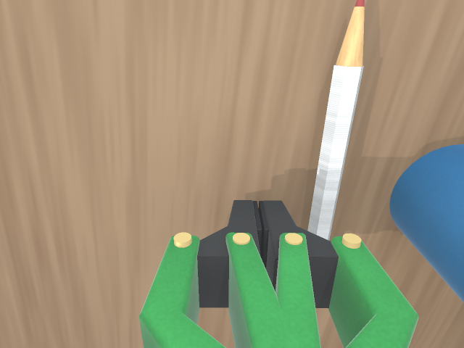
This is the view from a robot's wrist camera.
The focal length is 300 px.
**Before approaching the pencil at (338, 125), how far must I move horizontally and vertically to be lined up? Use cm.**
2.2 centimetres right / 3.6 centimetres up.

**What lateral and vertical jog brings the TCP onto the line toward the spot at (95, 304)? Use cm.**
6.7 centimetres left / 4.5 centimetres down.

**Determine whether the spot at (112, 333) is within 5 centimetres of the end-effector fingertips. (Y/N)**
N.

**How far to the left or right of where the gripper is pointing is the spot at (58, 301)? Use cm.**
8.3 centimetres left.

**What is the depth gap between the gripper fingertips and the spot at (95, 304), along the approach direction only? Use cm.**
About 0.5 centimetres.

